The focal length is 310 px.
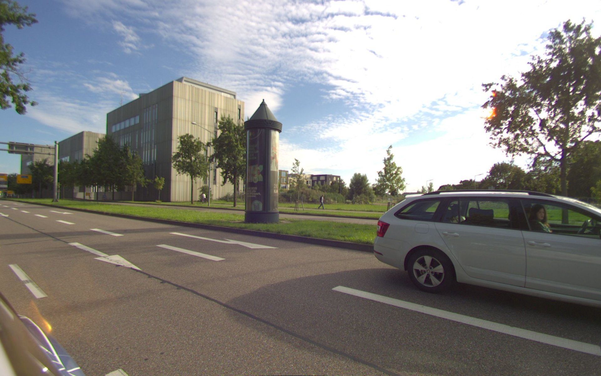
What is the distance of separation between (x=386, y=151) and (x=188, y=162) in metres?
28.6

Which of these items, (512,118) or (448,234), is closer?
(448,234)

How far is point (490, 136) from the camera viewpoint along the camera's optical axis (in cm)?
2050

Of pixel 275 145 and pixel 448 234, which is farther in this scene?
pixel 275 145

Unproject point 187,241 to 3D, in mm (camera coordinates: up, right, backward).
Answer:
(-1617, -3320, -9604)

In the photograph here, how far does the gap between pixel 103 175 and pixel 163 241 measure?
59470mm

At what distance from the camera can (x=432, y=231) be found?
450 centimetres

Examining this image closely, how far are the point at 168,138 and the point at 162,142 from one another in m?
2.49

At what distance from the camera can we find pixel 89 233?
11.6 meters

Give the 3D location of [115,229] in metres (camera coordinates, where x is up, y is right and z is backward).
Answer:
(-1.71, -7.44, -12.90)

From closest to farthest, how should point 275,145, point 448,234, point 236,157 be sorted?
point 448,234
point 275,145
point 236,157

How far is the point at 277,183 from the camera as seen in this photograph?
13852mm

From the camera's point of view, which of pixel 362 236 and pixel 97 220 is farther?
pixel 97 220

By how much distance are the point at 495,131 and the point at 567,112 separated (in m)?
3.64

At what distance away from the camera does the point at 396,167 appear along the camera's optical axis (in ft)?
77.3

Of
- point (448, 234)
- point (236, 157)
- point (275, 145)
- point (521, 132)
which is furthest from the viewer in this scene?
point (236, 157)

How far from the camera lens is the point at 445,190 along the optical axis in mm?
4739

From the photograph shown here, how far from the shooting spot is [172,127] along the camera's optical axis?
61784 mm

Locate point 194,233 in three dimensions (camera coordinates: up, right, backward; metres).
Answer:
(-1.65, -3.65, -11.29)

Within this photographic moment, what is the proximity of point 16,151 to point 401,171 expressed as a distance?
40.2 meters

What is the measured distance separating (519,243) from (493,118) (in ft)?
58.8

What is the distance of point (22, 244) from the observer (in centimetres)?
910

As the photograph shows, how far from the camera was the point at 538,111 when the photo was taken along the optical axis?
61.9 ft
